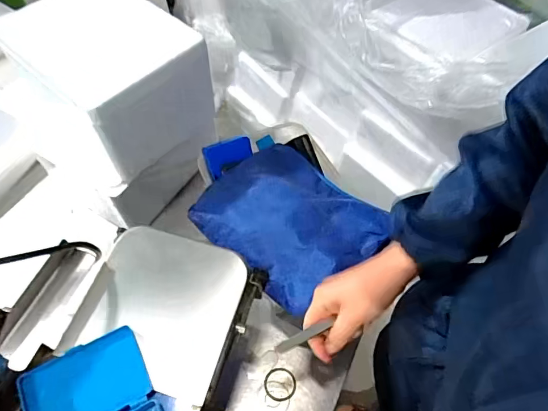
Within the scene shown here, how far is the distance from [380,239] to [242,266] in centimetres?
17.5

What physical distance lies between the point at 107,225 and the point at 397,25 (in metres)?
0.664

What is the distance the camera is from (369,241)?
513 millimetres

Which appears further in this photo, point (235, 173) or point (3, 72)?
point (3, 72)

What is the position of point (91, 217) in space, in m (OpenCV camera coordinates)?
(-0.302, 0.020, 0.692)

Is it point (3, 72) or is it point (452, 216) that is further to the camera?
point (3, 72)

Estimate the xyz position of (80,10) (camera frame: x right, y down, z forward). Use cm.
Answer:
(-27.4, -27.7, 59.4)

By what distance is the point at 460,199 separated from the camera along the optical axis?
385 mm

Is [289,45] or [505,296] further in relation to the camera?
[289,45]

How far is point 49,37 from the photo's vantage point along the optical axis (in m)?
0.598

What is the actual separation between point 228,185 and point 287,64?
0.730 meters

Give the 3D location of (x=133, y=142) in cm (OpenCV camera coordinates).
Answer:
(-18.5, -8.2, 54.9)

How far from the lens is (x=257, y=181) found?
0.544 m

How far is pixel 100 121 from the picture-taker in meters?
0.478

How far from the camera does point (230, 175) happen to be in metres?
0.572

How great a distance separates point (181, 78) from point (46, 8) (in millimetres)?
245

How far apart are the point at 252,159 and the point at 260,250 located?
146 millimetres

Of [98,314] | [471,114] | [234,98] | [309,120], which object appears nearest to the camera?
[98,314]

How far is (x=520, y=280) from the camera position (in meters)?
0.243

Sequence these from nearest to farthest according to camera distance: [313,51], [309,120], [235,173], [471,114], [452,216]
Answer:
[452,216] → [235,173] → [471,114] → [313,51] → [309,120]

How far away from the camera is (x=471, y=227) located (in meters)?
0.382

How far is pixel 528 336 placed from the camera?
0.672ft

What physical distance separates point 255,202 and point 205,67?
0.184 m
